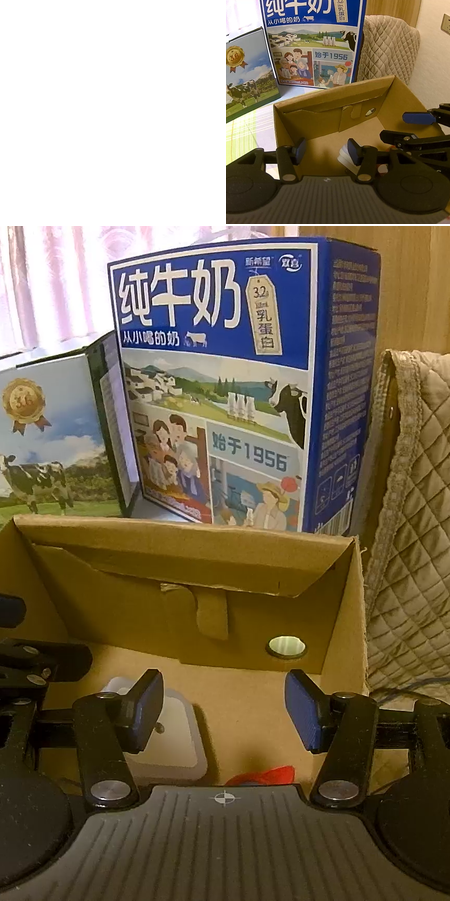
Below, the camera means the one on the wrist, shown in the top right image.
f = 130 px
Measured from the camera, the open brown cardboard box near (323, 112) is 20.4 cm away.
The plaid cloth near (235, 134) lies at roughly 24.6 cm from the camera.
Looking through the camera, the tall blue milk carton case near (311, 43) is about 25.3 cm away.
Checking the spot at (396, 28) against the spot at (307, 171), the one with less depth is the spot at (307, 171).
The 3D distance between the plaid cloth near (235, 134) and the open brown cardboard box near (323, 112) comes to 24.2 cm.
Of the two, the spot at (251, 28) and the spot at (267, 71), the farther is the spot at (267, 71).
The spot at (427, 151) has a depth from the camera of 8.8 cm.
The real-world distance between the tall blue milk carton case near (311, 43) and the spot at (396, 28) is approximately 36.2 cm.
